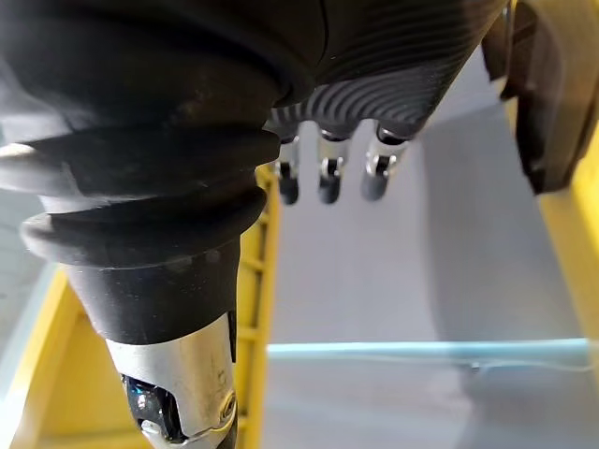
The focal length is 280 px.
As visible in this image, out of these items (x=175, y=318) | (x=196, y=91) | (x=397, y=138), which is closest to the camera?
(x=196, y=91)

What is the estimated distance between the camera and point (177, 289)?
0.06 m

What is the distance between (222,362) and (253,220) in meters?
0.04

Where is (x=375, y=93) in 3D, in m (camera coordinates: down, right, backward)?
(-0.043, 0.025, -0.085)

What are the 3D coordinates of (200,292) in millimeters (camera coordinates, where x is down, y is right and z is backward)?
(13, -20, -64)

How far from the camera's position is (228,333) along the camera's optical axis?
0.241 feet

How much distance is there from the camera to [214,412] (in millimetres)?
77

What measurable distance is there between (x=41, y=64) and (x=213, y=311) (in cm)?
5.3

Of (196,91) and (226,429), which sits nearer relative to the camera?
(196,91)

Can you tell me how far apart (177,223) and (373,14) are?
0.06 m

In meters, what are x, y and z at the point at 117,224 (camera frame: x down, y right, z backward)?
(-0.002, -0.031, -0.050)

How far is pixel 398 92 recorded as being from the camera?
0.279 feet

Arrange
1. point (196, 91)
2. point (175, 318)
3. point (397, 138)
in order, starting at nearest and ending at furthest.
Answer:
point (196, 91)
point (175, 318)
point (397, 138)

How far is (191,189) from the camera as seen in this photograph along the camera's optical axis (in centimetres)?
5.0

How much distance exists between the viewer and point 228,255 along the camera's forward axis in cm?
6.4

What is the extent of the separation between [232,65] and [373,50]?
0.04m

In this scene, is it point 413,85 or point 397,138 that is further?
point 397,138

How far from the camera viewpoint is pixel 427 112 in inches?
3.87

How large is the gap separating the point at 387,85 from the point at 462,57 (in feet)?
0.06

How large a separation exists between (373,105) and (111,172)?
80mm

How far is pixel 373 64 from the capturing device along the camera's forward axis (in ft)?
0.23

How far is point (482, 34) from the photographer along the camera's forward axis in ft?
0.21

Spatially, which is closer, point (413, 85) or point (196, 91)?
point (196, 91)
